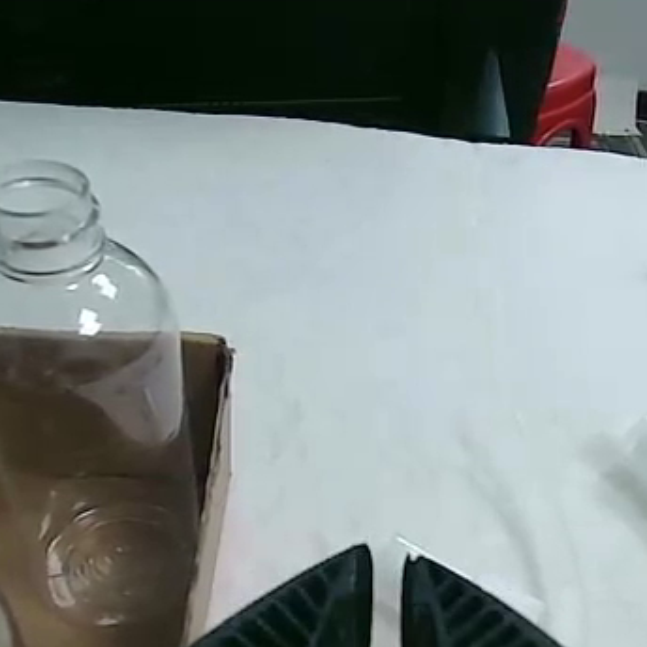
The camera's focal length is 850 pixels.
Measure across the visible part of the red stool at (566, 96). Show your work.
Physical span ≈ 13.6 cm
Endpoints: (564, 133), (571, 47)
Span in the image = √((571 - 564)² + (133 - 47)²) = 86 px
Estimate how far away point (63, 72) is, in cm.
52.6
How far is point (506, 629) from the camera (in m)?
0.115
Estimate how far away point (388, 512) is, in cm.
24.8
